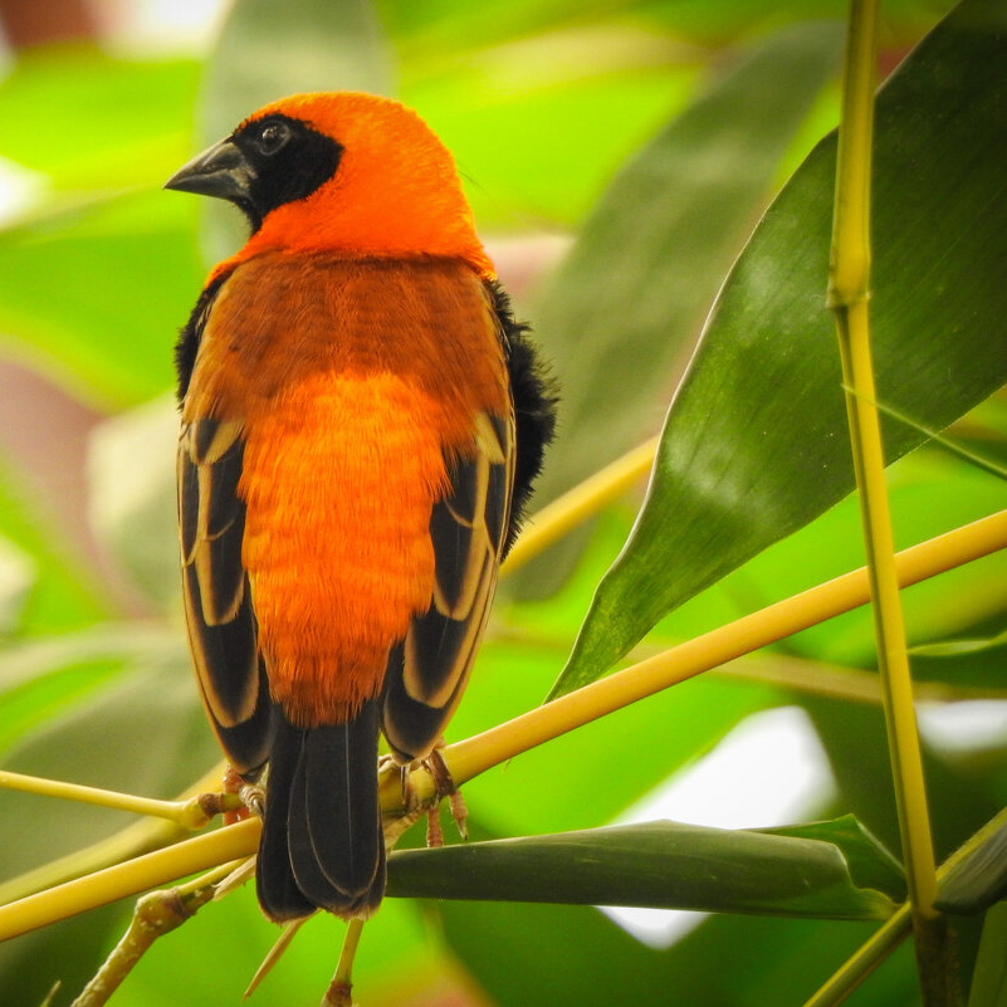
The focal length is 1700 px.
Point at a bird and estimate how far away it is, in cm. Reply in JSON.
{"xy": [343, 474], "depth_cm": 25.4}
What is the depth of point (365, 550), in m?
0.249
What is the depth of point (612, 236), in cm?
29.9
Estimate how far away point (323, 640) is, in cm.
24.4
